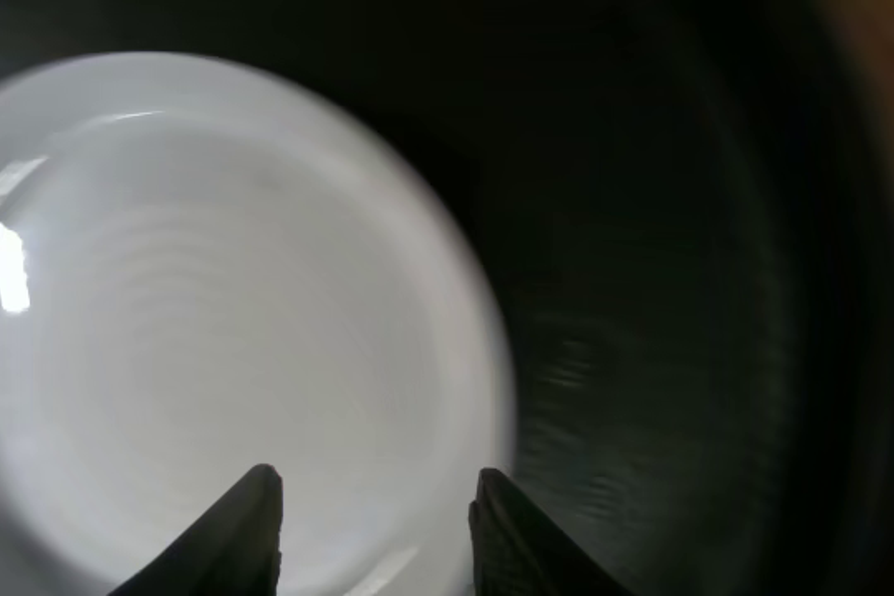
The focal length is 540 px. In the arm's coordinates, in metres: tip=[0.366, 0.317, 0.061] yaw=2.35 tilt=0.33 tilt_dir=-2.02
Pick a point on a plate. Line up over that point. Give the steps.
Plate: at (173, 300)
Spot straight below the gripper: (398, 389)
Gap right in the image ≈ -0.069 m
Gap up in the image ≈ 0.024 m
Image right, in the arm's axes = (cos(yaw), sin(yaw)) = (cos(2.35), sin(2.35)) = (-0.703, 0.711)
Image up, in the arm's axes = (-sin(yaw), cos(yaw)) = (-0.711, -0.703)
Move = gap right × image right + gap up × image up = -0.069 × (-0.703, 0.711) + 0.024 × (-0.711, -0.703) = (0.031, -0.066) m
Goal = tip + move = (0.366, 0.317) + (0.031, -0.066) = (0.397, 0.251) m
Length of the move = √(0.031² + (-0.066)²) = 0.073 m
Lined up already (within 0.02 m)? 0.073 ≥ 0.02, so no
